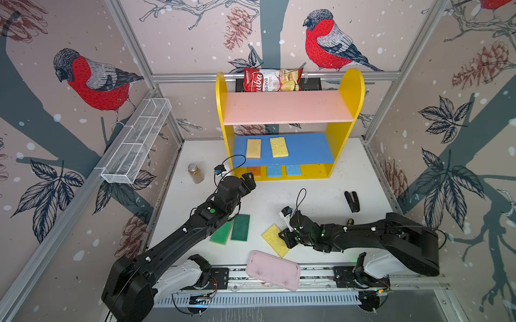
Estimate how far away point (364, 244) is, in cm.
52.8
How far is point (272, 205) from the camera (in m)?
0.952
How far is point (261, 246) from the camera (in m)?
0.824
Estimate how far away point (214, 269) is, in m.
0.766
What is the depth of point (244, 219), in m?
0.884
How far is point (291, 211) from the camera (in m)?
0.777
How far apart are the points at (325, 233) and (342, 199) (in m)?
0.370
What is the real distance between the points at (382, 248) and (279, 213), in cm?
41.3
